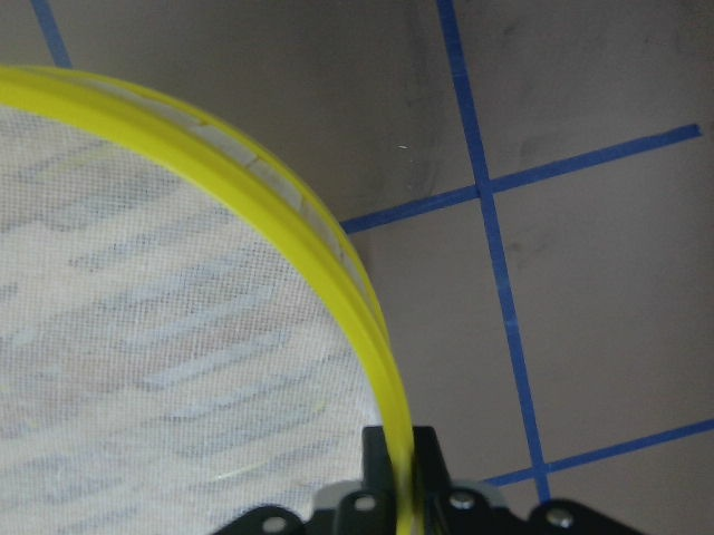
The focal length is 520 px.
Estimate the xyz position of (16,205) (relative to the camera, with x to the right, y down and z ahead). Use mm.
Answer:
(-93, -16, 138)

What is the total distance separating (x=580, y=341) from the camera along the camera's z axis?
0.39 m

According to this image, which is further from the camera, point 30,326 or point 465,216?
point 465,216

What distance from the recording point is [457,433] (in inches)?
16.06

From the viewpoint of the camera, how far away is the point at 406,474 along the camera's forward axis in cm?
13.8

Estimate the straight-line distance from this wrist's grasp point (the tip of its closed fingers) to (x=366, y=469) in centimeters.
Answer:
3.2

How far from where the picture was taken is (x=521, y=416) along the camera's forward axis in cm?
40.7

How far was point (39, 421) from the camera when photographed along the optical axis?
162 millimetres

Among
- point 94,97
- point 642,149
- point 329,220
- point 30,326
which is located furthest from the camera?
point 642,149

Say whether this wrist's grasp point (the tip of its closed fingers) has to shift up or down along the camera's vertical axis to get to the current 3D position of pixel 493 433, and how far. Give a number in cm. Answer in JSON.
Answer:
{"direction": "down", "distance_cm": 7.4}

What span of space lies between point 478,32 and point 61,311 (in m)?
0.29

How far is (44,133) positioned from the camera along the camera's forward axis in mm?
130

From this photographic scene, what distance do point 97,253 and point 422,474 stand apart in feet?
0.35

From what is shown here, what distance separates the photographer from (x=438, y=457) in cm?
13.6

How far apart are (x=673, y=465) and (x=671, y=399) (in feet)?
0.21

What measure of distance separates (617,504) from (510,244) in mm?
255

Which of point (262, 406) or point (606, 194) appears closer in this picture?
point (262, 406)

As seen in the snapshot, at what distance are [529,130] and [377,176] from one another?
10.6cm

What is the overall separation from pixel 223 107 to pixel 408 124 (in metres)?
0.12

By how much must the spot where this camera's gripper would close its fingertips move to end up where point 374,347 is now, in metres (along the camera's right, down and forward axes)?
(-0.008, -0.040, -0.035)

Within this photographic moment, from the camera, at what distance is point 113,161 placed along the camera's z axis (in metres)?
0.14

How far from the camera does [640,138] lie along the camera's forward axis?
13.79 inches

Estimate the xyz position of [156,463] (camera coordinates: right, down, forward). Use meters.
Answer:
(-0.068, 0.065, 0.169)

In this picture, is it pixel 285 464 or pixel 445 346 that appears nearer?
pixel 285 464

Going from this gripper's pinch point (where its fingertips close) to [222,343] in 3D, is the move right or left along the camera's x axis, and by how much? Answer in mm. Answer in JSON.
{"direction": "left", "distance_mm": 54}

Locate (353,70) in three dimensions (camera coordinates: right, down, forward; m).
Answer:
(-0.007, -0.124, 0.329)

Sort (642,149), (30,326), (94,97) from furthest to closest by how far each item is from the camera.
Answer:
(642,149)
(30,326)
(94,97)
